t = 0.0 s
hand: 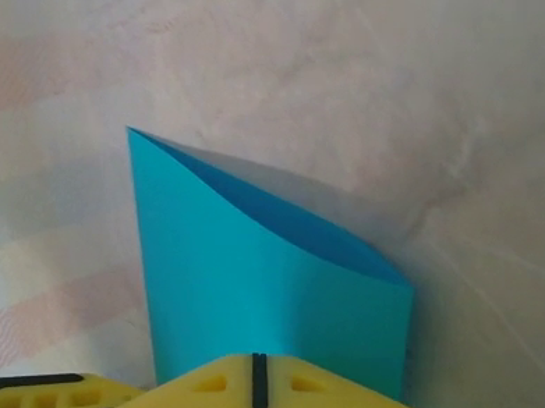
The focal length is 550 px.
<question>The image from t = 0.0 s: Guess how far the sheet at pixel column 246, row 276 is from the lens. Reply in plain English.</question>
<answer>5in, roughly.</answer>
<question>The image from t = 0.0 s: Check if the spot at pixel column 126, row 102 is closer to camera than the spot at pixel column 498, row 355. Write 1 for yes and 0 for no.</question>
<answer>0</answer>
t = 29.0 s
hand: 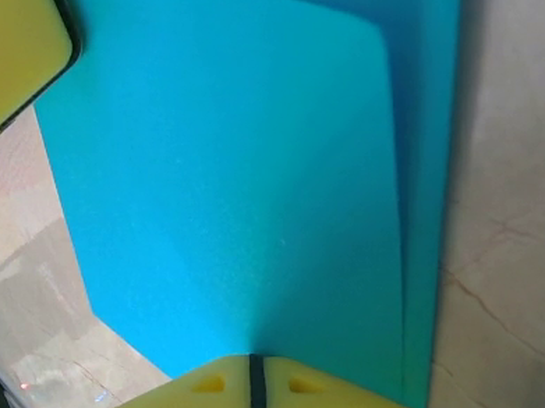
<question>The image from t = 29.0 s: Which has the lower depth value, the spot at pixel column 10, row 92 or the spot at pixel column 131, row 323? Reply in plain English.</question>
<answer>The spot at pixel column 10, row 92 sits closer.</answer>
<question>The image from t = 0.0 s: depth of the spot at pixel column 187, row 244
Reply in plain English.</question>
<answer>Looks like 5in.</answer>
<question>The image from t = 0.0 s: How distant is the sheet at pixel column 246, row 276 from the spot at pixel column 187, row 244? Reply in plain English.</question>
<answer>The distance is about 1in.</answer>
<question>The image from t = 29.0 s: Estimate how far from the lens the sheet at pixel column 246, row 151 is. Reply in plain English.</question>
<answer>I'd estimate 3in.</answer>
